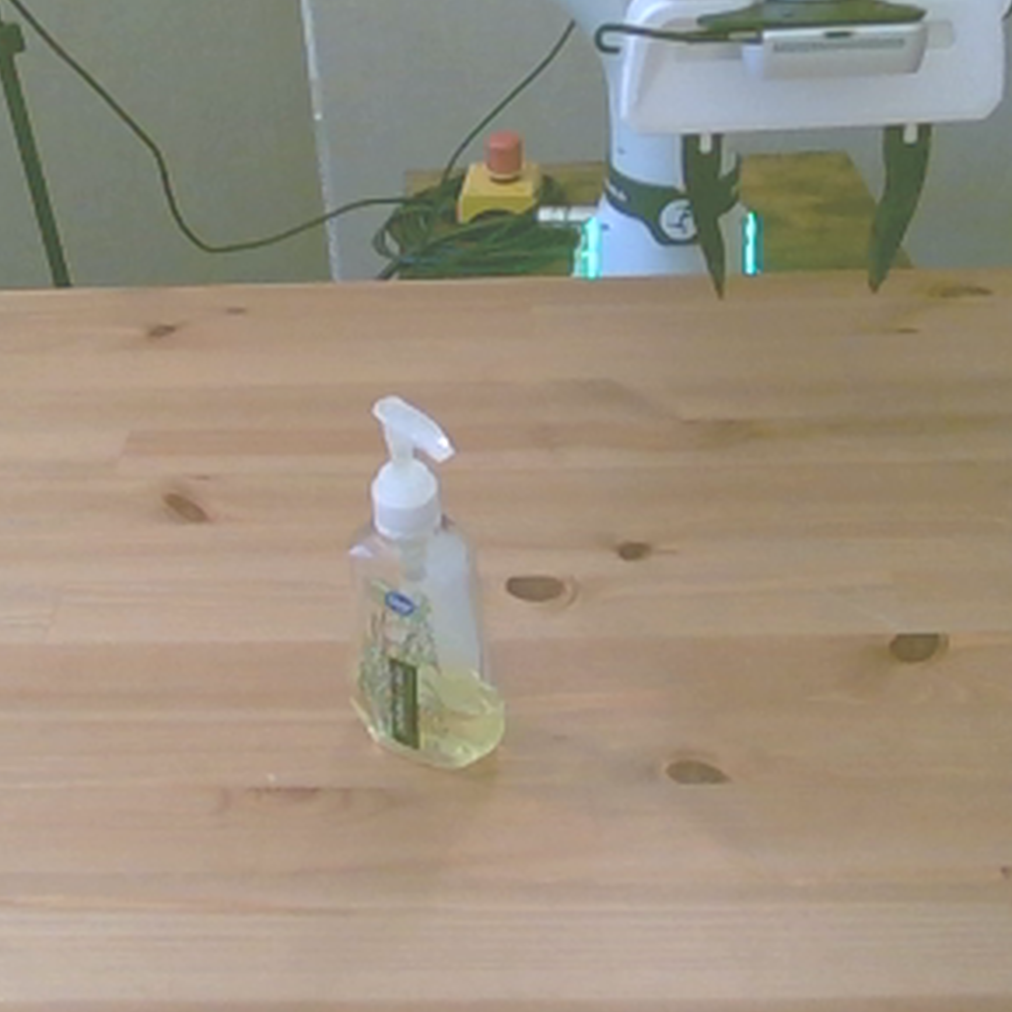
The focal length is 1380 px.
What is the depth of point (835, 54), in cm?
69.9
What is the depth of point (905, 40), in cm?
69.7
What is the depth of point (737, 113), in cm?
71.4
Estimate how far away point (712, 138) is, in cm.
72.8
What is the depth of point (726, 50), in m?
0.703
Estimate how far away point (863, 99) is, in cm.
70.9
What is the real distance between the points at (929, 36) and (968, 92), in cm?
3.6
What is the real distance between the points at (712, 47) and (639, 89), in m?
0.042
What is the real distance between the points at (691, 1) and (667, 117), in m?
0.062
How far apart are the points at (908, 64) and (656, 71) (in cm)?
12.7
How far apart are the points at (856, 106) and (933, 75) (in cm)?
4.0
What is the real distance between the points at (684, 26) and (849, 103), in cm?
9.6
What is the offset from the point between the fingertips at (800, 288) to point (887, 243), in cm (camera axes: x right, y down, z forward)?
4.2, -2.3, -2.5
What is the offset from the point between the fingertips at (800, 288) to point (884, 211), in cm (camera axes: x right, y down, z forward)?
3.7, -3.9, -3.4
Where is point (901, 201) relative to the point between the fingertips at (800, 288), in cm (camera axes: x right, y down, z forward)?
4.6, -4.5, -3.7
